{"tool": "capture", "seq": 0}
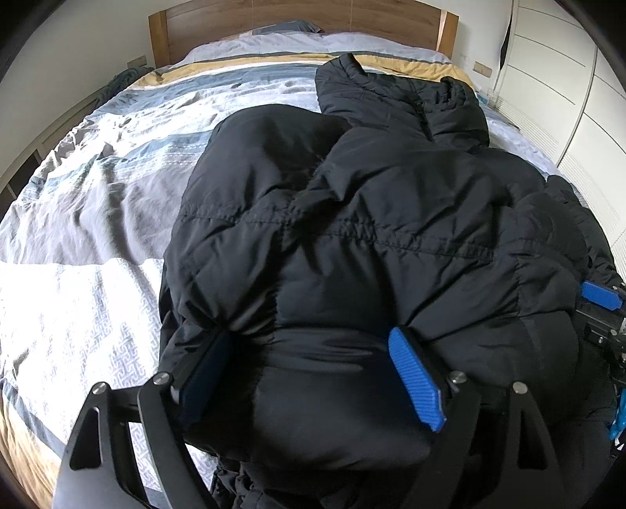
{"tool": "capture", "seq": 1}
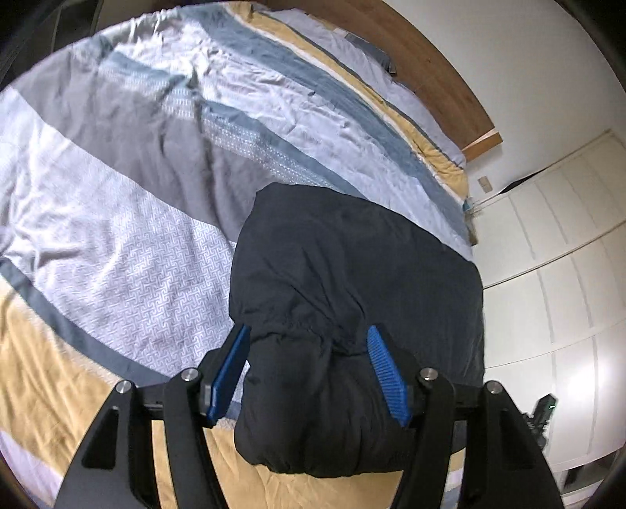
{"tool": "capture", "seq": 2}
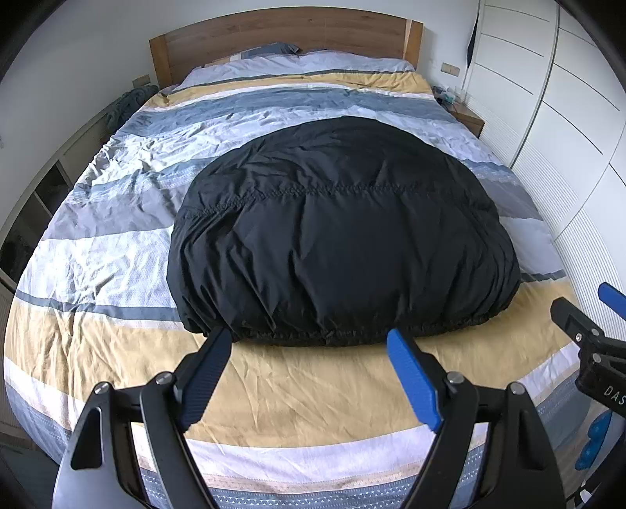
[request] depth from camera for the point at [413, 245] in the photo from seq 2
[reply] About 245 mm.
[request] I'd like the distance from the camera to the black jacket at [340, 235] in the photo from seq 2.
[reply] It's 250 mm away.
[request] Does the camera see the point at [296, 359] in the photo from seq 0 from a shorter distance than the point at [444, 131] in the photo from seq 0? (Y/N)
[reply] Y
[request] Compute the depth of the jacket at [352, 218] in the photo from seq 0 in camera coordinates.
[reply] About 101 mm.
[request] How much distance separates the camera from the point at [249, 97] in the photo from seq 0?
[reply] 417 mm from the camera.
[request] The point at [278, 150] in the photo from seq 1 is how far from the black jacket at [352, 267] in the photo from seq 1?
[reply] Roughly 291 mm.
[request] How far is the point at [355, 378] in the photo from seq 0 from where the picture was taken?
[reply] It's 86 mm away.
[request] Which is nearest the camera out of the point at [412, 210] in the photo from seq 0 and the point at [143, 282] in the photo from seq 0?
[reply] It looks like the point at [412, 210] in the photo from seq 0 is nearer.
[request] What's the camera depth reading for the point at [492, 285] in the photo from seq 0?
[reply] Its depth is about 85 mm.
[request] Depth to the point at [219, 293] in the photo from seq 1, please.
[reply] It's roughly 260 mm from the lens.
